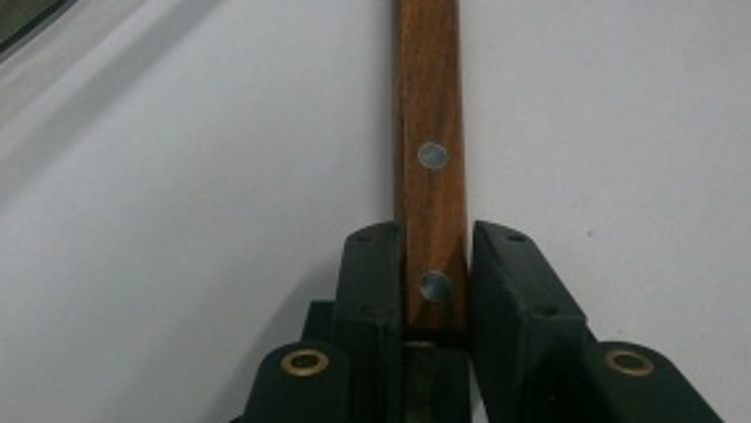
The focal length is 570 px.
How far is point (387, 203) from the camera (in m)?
0.114
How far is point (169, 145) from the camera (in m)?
0.125
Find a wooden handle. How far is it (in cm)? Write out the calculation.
Pixel: (426, 135)
Edge pixels: (398, 147), (464, 146)
Apparent size = √((464 - 398)² + (147 - 146)²) = 66 px
Real size ≈ 1.2 cm
Distance = focal length × real size / apparent size = 570 × 1.2 / 66 = 10.4 cm
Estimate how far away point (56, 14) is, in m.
0.137
